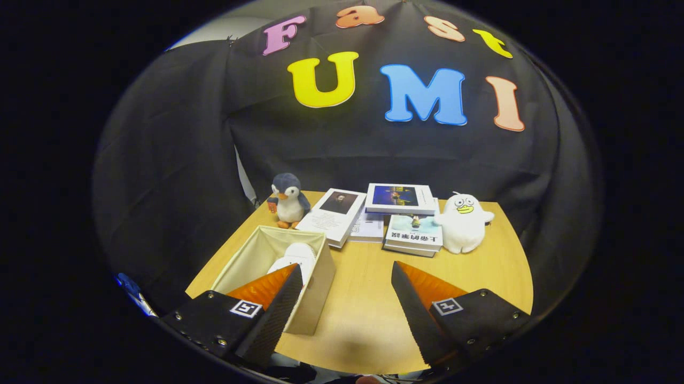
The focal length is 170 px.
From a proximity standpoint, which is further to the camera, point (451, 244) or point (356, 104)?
point (356, 104)

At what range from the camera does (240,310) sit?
59mm

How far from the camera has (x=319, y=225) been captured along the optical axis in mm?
563

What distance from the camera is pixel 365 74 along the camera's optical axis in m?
0.564

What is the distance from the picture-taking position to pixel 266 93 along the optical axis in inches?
27.16

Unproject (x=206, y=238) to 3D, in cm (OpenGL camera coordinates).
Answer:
(-87.5, -28.4, -80.1)

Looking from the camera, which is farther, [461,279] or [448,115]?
[448,115]

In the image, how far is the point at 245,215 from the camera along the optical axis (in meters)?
1.125

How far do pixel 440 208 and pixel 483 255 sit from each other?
297 millimetres

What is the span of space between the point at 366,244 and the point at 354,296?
0.210 metres

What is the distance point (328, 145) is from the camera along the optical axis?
819mm

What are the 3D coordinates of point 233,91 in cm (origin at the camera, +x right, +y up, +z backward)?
(-68.0, 73.9, -68.5)

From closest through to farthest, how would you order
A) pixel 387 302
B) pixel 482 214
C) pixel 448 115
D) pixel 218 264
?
pixel 387 302 < pixel 482 214 < pixel 218 264 < pixel 448 115

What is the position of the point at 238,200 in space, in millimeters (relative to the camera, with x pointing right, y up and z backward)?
(-752, -16, -1053)

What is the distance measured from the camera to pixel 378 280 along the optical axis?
0.432 m

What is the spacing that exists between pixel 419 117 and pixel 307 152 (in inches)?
22.75

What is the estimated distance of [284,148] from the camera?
87.8 centimetres

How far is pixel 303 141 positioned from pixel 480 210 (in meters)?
0.843

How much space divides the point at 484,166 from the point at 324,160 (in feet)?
2.655

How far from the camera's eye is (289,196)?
22.58 inches

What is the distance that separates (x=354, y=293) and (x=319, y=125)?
2.598 feet

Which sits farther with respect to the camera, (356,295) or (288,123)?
(288,123)

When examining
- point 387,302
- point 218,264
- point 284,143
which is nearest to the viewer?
point 387,302
